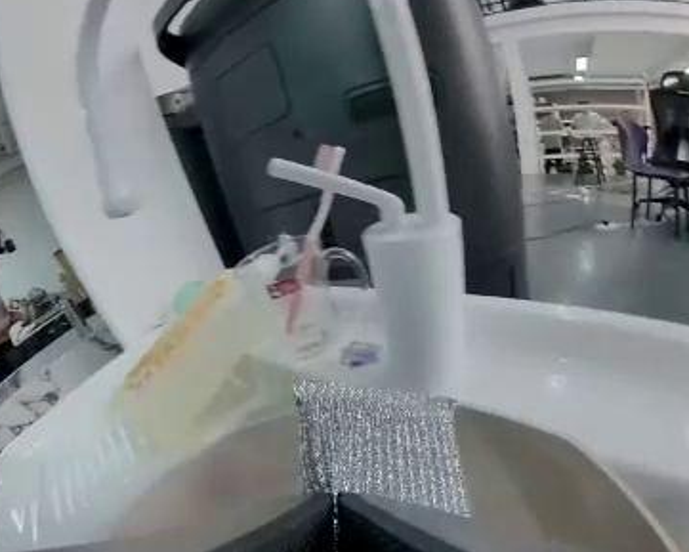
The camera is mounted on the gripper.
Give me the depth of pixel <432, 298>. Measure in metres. 0.157 m.
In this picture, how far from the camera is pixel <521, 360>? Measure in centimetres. 18.2 cm from the camera.
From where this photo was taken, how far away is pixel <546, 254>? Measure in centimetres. Maybe 154.7 cm.
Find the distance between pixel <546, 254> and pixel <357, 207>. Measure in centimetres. Estimated: 160.4 cm.
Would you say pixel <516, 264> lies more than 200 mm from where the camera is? Yes
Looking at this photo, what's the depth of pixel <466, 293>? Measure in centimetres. I'd estimate 43.5 cm.
